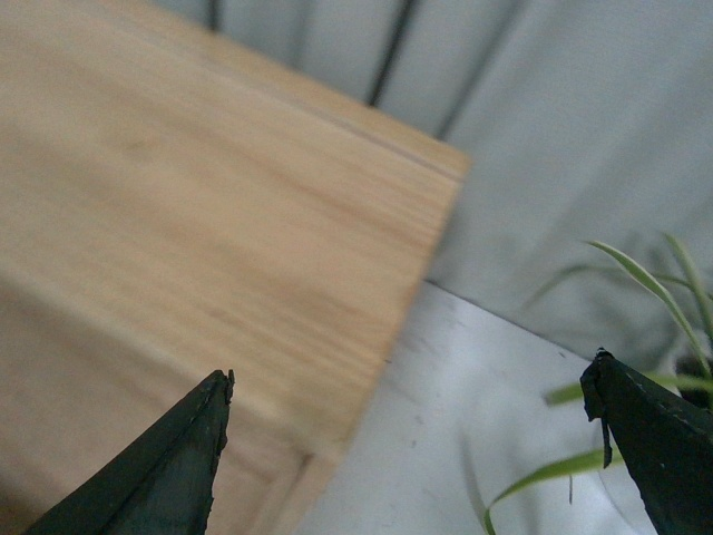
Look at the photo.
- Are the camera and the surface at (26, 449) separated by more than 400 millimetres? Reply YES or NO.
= NO
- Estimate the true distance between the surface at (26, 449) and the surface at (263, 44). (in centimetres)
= 35.0
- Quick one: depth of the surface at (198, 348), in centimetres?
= 17.3
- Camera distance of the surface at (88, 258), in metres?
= 0.186
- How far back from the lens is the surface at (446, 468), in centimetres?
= 39.5
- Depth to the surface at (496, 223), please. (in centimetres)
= 44.3
